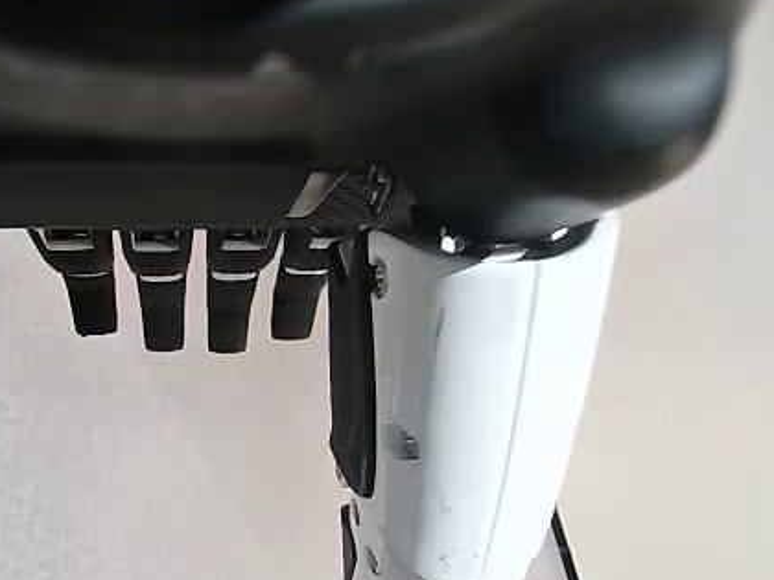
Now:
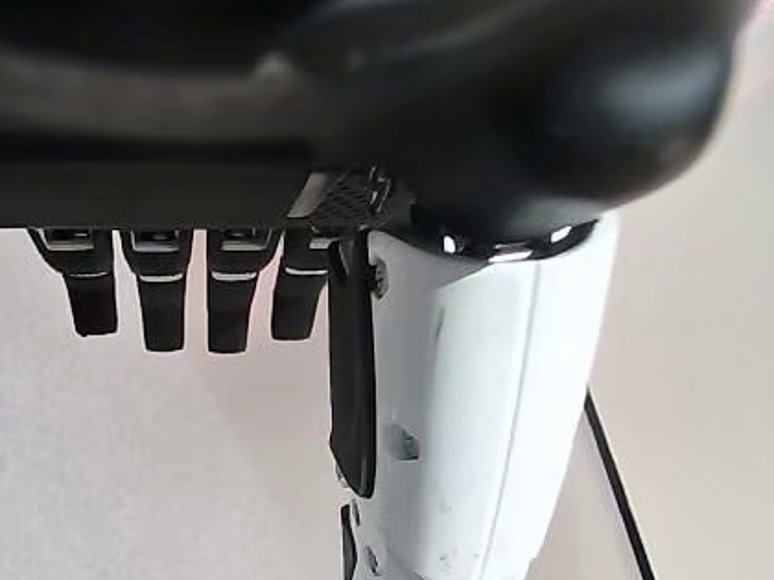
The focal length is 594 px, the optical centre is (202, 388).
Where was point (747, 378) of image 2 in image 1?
[625, 267]
